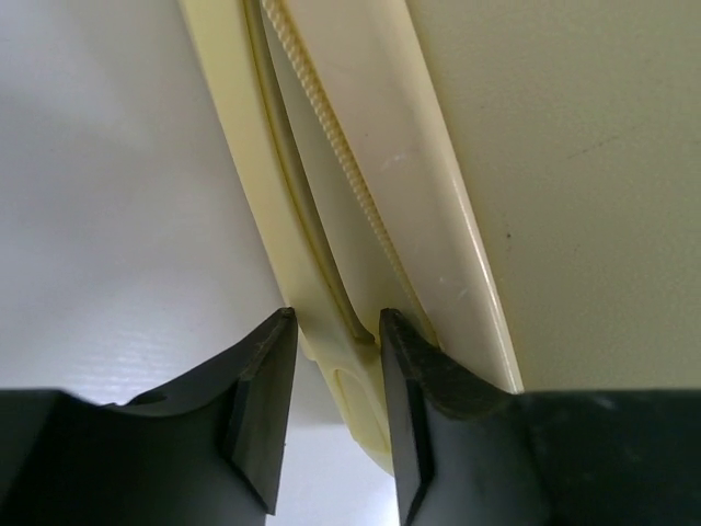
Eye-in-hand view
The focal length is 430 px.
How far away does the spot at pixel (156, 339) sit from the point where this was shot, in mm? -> 167
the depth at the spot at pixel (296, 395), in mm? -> 218
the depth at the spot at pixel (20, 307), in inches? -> 5.3
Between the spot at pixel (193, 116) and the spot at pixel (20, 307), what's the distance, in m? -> 0.094
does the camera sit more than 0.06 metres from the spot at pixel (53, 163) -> Yep
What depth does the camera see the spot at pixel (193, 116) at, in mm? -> 176
